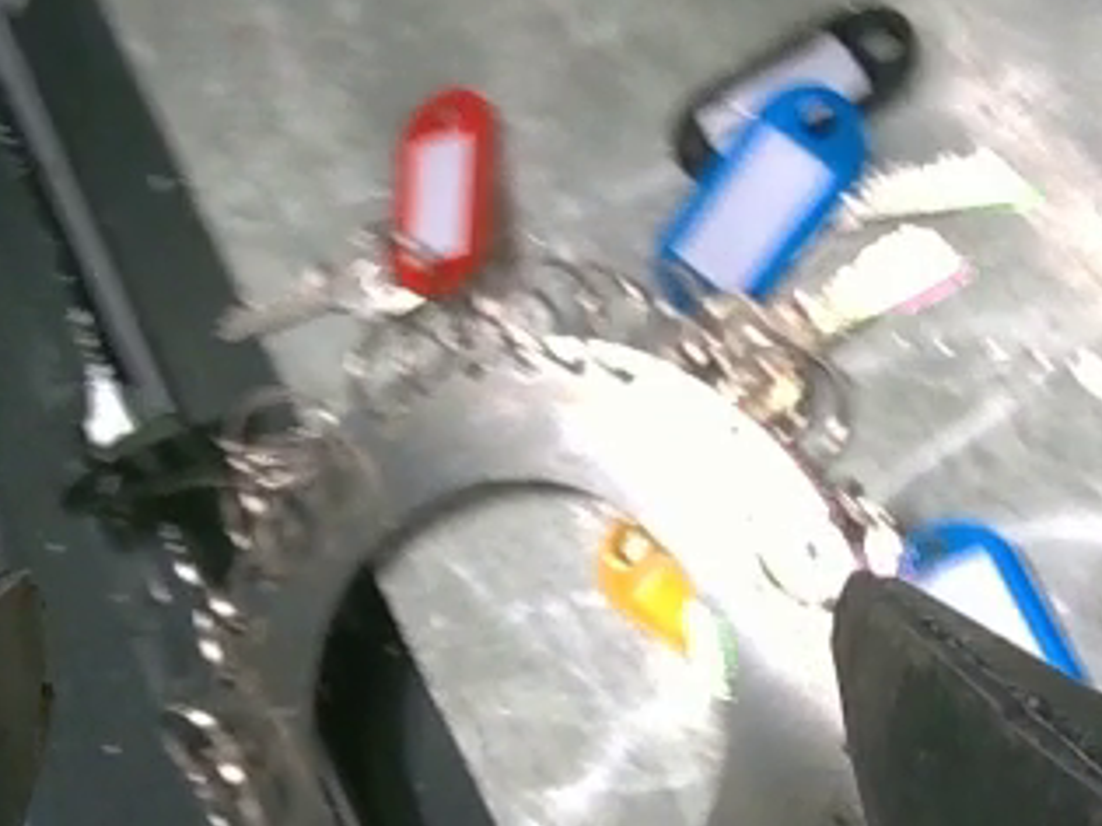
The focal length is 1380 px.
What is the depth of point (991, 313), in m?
0.237
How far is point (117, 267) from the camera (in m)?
0.334
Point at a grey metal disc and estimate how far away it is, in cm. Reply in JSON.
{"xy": [624, 432], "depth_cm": 26.2}
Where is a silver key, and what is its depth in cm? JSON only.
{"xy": [337, 285], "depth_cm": 30.1}
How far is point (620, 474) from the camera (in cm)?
26.0
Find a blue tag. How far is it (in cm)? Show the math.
Pixel: (788, 169)
Endpoints: (683, 303), (843, 99)
Size in pixels = sqrt((843 - 683)**2 + (303 - 99)**2) = 259 px
Actual size ~ 4.7 cm
Distance = focal length * actual size / size in pixels = 1380 * 4.7 / 259 = 25.0 cm
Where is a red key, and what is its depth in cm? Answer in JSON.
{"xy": [446, 159], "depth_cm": 28.9}
